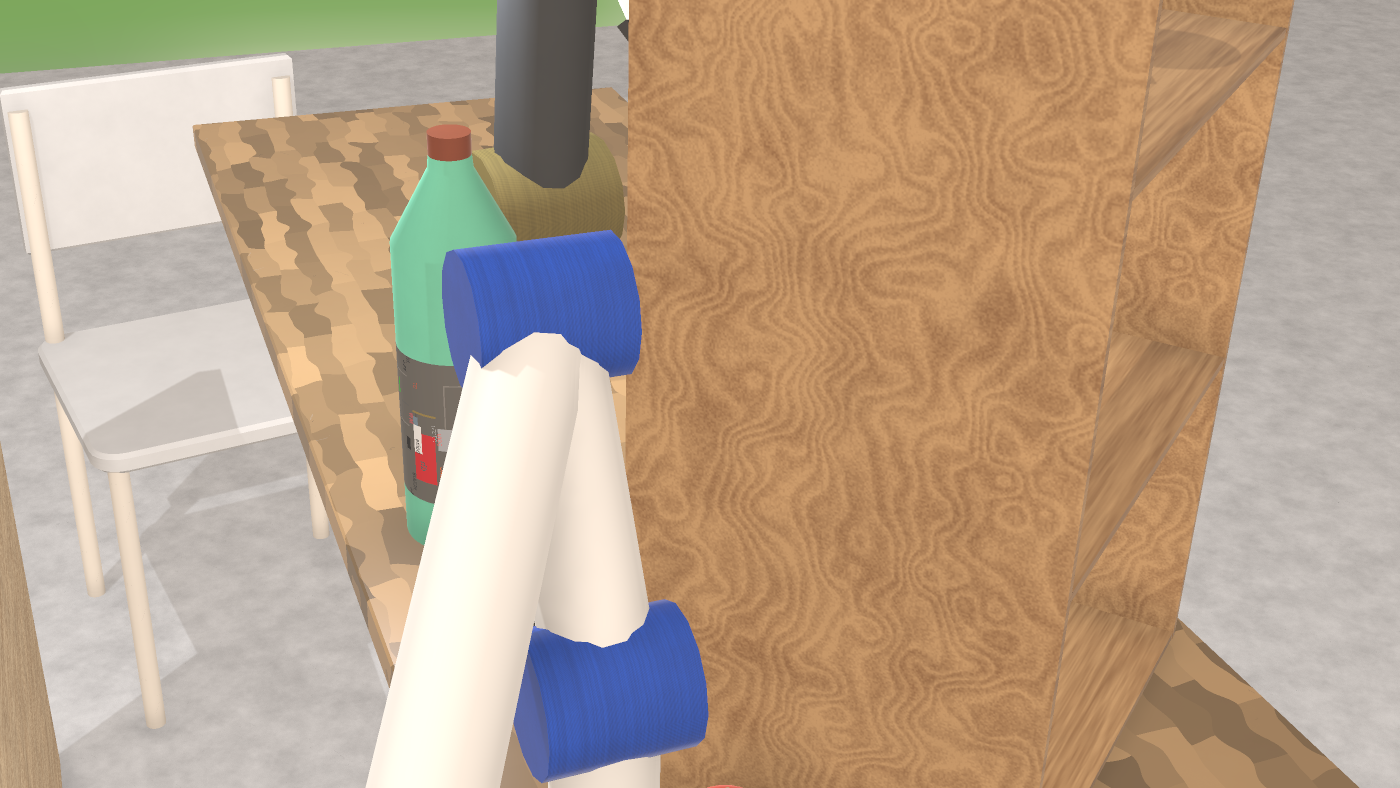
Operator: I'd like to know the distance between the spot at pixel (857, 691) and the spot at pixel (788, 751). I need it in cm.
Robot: 7.0 centimeters
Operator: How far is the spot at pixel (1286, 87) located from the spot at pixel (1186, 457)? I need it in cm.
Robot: 467.8 centimeters
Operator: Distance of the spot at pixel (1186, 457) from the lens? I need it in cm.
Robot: 113.6 centimeters
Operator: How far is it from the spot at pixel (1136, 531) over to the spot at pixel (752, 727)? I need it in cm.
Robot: 34.4 centimeters
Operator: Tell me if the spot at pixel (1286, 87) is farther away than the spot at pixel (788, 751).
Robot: yes
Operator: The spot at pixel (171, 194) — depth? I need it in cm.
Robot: 258.9 centimeters
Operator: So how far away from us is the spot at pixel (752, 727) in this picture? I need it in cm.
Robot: 98.7 centimeters
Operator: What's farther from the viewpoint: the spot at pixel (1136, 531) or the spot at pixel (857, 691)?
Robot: the spot at pixel (1136, 531)
